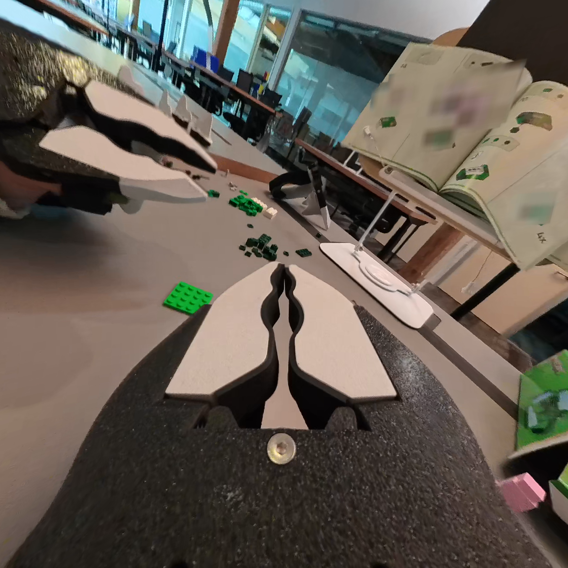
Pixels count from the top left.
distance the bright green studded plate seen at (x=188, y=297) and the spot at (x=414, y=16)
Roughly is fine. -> 506 centimeters
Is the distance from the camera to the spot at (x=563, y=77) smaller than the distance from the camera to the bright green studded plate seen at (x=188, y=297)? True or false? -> False
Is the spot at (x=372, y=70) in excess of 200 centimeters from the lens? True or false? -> True
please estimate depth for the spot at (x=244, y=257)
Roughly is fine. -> 31 centimeters
